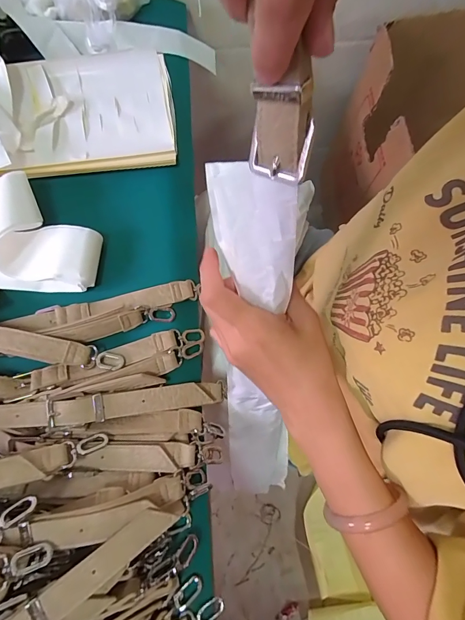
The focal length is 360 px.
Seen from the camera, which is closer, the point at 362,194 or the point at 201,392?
the point at 201,392

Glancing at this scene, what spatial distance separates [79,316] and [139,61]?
14.95 inches

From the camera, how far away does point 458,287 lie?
0.606 feet

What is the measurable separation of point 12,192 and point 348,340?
0.397 metres

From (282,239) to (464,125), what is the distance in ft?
0.446

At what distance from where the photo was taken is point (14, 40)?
49.7cm

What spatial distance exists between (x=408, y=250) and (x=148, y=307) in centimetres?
27.9

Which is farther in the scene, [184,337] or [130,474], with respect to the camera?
[184,337]

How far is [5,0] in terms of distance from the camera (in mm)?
506

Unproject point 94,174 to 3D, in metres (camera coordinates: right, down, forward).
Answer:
(-0.181, -0.178, 0.462)

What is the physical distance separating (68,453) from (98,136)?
1.311 ft

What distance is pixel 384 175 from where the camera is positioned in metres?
0.604

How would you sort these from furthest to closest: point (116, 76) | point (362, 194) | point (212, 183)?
point (362, 194) > point (116, 76) > point (212, 183)

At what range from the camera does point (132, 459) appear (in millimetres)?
355

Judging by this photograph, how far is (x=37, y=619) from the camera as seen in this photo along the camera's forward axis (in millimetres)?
275

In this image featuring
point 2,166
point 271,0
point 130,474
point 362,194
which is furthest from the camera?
point 362,194

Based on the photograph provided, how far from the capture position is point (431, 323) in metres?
0.192

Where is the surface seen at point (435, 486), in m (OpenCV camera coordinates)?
(0.125, 0.108, 0.233)

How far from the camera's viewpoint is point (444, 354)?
19.0 centimetres

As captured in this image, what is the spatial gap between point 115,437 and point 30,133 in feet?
1.353

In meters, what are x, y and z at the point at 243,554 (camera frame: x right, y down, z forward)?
(0.029, 0.648, 1.006)

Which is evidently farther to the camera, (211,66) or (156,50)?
(211,66)

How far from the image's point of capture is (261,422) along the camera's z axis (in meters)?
0.413
